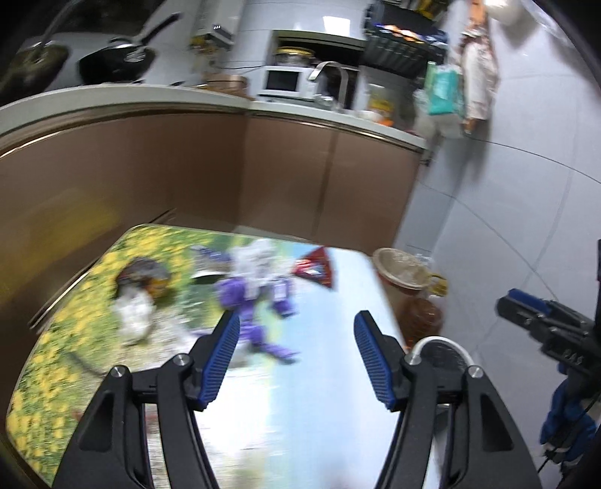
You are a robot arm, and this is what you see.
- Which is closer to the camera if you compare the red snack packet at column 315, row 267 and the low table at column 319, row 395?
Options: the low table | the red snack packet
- the low table
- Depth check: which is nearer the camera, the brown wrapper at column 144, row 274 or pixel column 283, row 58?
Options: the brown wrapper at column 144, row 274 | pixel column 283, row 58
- the brown wrapper at column 144, row 274
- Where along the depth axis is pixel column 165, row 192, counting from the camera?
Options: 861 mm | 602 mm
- 602 mm
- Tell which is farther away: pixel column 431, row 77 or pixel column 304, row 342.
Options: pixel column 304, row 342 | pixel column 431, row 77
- pixel column 431, row 77
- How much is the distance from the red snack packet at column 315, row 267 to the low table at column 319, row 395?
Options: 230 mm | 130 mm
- 230 mm
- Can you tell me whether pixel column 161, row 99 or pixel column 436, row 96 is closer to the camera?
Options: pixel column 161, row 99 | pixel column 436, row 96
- pixel column 161, row 99
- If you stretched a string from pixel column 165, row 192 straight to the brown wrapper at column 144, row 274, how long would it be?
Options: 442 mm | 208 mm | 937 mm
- 442 mm
